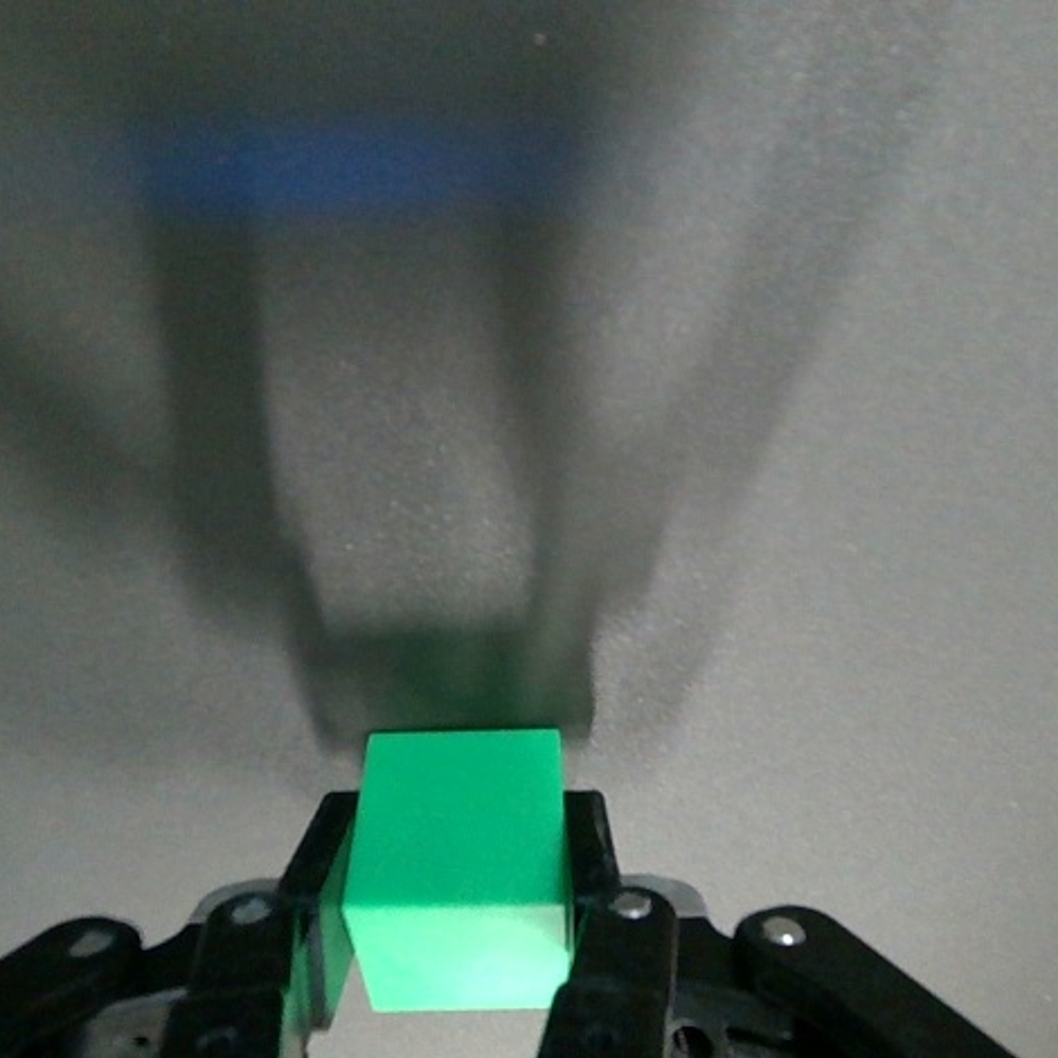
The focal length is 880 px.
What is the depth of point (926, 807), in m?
0.173
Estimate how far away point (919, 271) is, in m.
0.106
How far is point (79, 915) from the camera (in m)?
0.193
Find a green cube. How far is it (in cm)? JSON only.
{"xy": [455, 899], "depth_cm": 13.1}
